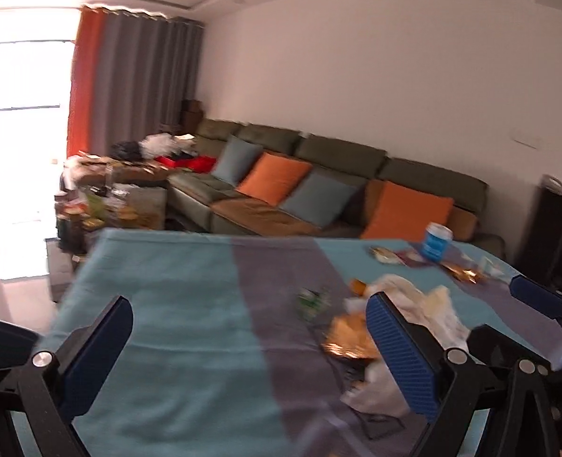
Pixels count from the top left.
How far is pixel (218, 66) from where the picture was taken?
Estimated at 3.94 m.

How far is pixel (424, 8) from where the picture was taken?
Estimated at 1.72 m.

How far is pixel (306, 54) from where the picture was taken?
Estimated at 2.71 m.

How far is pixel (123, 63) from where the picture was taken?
Estimated at 3.49 m.

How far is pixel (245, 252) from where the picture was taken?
Estimated at 0.47 m.

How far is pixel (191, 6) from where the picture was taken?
Estimated at 3.37 m.

